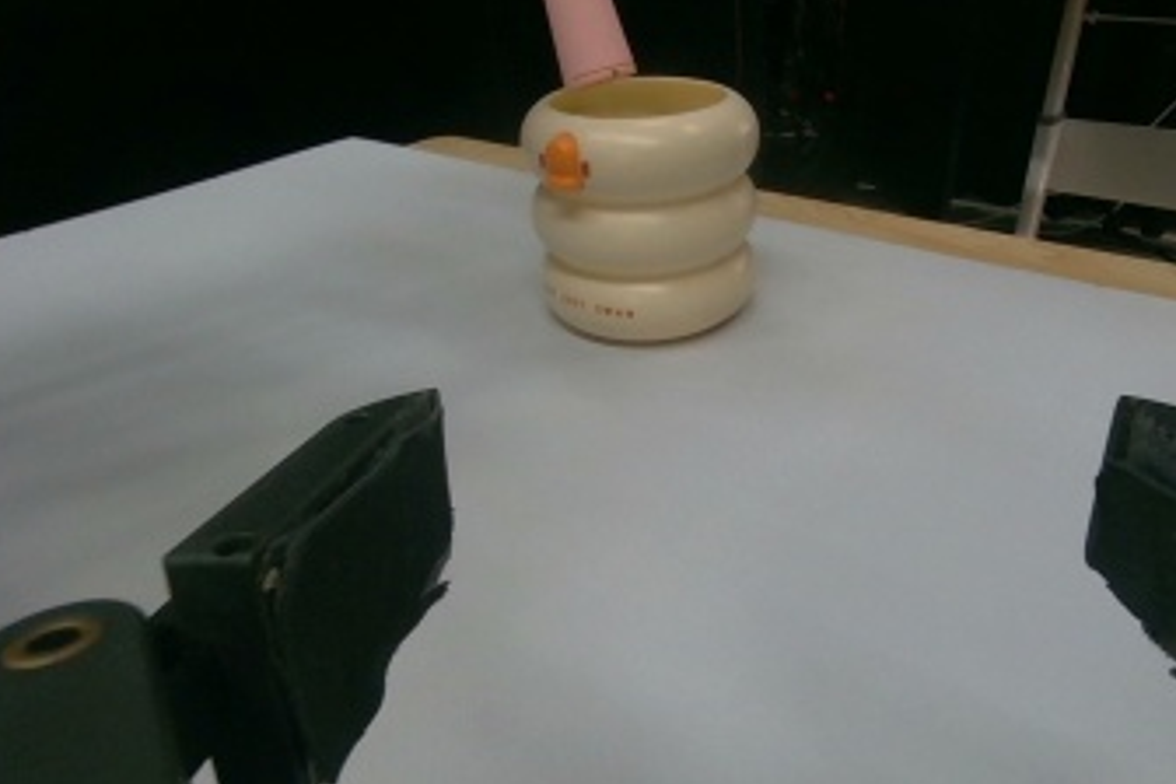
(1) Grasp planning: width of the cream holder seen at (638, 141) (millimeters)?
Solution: approximately 95mm
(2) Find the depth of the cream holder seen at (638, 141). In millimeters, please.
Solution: approximately 294mm
